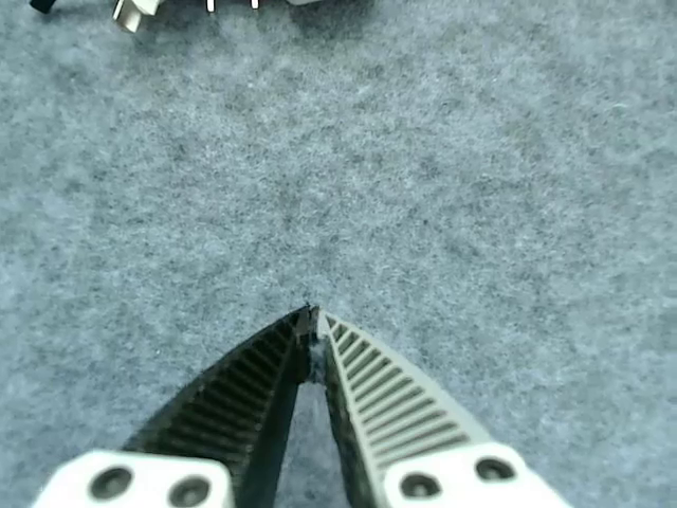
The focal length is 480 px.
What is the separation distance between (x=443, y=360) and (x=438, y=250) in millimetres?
31

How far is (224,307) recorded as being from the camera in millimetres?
133

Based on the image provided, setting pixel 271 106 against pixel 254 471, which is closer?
pixel 254 471

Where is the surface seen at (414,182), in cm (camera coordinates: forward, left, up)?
(13.7, -2.2, 2.0)

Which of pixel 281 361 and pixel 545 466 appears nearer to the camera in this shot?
pixel 281 361

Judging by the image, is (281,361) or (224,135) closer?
(281,361)

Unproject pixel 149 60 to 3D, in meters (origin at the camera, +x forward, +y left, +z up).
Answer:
(0.138, 0.054, 0.056)

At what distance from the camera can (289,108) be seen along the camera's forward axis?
0.137 meters

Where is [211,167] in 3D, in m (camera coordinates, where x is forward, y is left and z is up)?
(0.136, 0.036, 0.025)

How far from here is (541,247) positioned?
0.448 ft

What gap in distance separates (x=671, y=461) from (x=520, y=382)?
48mm

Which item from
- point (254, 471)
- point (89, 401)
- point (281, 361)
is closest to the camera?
point (254, 471)

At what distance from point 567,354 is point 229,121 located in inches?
4.58

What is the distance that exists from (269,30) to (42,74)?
0.066 meters

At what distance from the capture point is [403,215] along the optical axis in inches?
5.35

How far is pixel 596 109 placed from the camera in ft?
0.458

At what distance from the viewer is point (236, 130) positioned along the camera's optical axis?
0.137m

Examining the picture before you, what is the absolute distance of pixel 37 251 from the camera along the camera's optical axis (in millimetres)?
132

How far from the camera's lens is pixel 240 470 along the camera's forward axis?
7.9cm

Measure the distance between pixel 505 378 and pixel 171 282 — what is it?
97mm

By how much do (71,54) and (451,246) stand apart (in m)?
0.122

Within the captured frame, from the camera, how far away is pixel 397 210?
0.446ft

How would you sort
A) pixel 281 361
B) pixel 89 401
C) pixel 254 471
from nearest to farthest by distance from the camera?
pixel 254 471 < pixel 281 361 < pixel 89 401
